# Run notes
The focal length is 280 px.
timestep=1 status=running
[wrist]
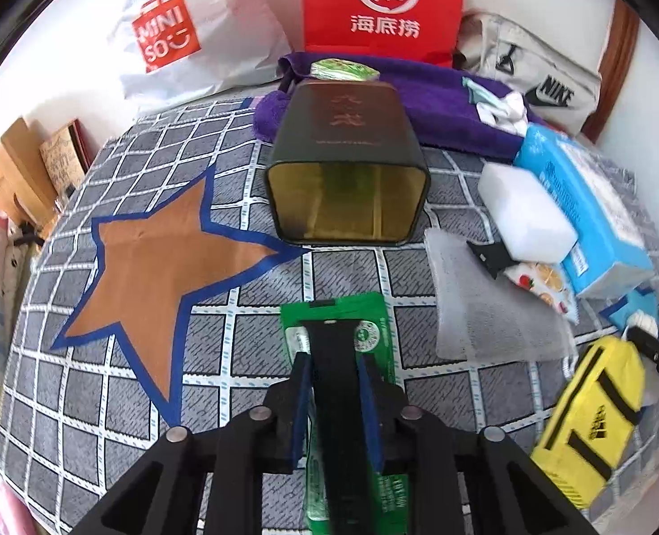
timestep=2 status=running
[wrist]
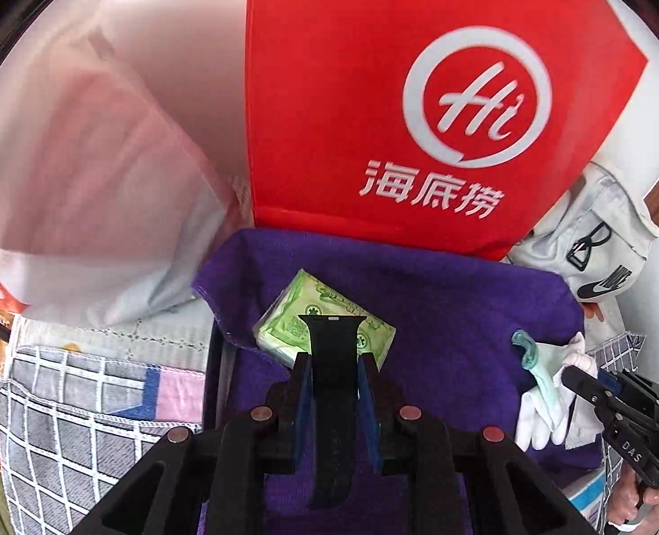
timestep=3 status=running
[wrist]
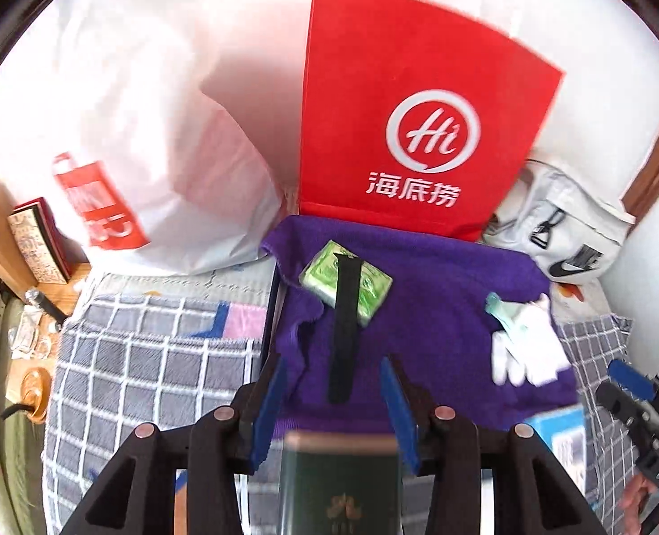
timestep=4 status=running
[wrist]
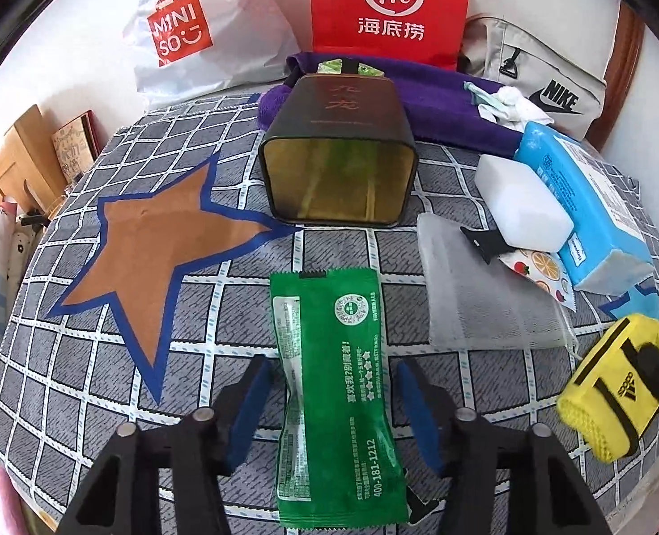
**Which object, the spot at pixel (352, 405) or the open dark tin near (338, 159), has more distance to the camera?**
the open dark tin near (338, 159)

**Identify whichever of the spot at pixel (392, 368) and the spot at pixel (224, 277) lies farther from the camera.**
the spot at pixel (224, 277)

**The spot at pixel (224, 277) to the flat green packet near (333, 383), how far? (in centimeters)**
8.3 cm

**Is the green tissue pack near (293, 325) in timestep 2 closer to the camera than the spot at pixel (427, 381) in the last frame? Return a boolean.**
false

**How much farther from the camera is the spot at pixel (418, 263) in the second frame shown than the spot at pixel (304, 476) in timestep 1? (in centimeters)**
10.1 cm

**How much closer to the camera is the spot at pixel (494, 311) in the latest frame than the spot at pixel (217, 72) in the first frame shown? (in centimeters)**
13.2 cm

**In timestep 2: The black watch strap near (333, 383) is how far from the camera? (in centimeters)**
11.0 cm

